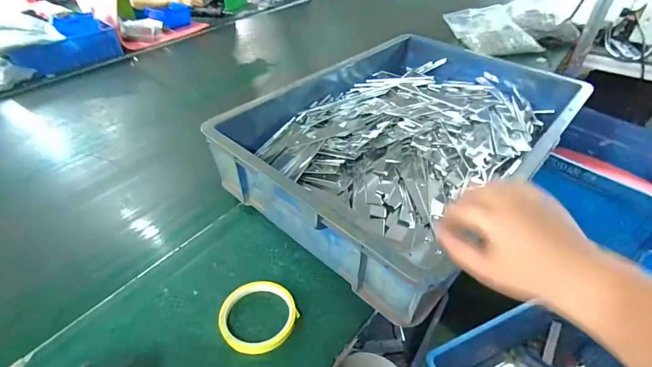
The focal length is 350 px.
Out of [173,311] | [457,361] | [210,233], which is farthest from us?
[457,361]

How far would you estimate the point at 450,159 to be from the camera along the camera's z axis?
0.629 meters

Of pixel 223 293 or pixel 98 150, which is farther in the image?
pixel 98 150

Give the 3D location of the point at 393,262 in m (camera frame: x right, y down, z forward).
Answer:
(0.069, 0.080, 0.350)

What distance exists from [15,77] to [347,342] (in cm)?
110.9

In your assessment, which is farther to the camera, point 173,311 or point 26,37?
point 26,37

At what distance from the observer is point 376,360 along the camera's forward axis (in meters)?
0.569

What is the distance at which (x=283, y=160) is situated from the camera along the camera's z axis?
0.608 metres

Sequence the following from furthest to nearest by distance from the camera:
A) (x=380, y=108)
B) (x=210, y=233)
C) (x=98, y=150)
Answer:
(x=98, y=150) → (x=380, y=108) → (x=210, y=233)

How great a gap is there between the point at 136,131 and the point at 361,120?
55.2 cm

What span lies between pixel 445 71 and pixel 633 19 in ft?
2.643

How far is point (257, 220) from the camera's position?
0.571m

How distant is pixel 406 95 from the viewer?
713 mm

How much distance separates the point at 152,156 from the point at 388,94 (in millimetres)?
517

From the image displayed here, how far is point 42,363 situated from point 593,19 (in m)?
1.567

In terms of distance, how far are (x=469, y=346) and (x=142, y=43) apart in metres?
1.468

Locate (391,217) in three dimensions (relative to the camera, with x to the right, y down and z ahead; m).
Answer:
(0.106, 0.055, 0.558)

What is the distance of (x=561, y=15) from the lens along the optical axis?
48.54 inches

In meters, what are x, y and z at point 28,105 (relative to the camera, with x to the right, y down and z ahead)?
(-0.749, -0.197, 0.874)

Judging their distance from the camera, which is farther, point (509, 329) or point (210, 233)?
point (509, 329)

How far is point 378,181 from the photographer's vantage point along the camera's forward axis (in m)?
0.606

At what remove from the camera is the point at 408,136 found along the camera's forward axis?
0.651 meters

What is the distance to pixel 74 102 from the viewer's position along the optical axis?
0.917 meters
